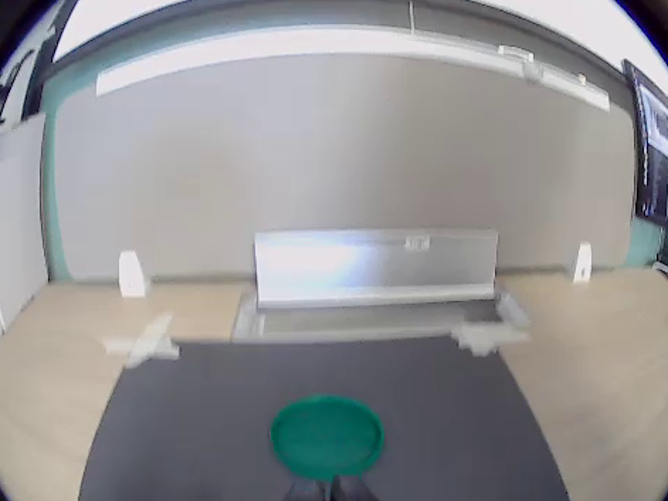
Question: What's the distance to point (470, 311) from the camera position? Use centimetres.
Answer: 46.2 cm

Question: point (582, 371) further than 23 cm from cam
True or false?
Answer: true

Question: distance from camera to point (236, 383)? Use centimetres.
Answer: 33.9 cm

